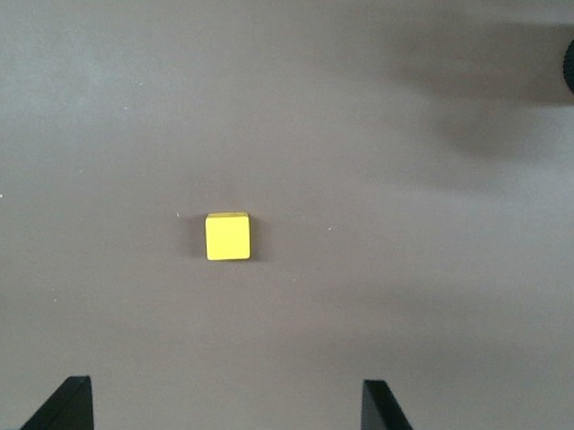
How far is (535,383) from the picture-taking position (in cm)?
63.3

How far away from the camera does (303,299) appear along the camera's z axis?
23.42 inches

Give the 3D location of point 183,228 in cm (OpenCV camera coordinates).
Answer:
(-13.0, 1.7, 57.2)

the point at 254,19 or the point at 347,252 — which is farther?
the point at 347,252

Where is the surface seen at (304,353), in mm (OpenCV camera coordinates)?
(23, 183, 604)

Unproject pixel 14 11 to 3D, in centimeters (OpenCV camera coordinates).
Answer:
(-32.1, -24.1, 52.5)

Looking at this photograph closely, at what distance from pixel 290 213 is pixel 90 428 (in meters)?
0.443

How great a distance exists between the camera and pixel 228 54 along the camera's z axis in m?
0.549

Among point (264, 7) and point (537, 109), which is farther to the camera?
point (537, 109)

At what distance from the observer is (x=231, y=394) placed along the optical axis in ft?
1.984

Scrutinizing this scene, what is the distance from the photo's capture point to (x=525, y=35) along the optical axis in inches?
22.52

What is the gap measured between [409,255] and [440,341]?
12.5cm

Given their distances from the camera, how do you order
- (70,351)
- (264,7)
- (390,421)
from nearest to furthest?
1. (390,421)
2. (264,7)
3. (70,351)

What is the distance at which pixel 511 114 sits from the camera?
583mm

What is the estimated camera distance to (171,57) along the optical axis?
1.788ft

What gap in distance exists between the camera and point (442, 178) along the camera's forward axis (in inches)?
23.13

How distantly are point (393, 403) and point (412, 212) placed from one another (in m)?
0.482

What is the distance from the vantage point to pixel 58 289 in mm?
571

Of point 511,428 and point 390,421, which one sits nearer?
point 390,421

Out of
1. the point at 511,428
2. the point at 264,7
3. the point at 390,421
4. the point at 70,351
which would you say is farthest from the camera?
the point at 511,428

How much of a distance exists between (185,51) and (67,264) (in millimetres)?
303

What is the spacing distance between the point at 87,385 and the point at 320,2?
515 mm

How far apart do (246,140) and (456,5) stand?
0.299 metres
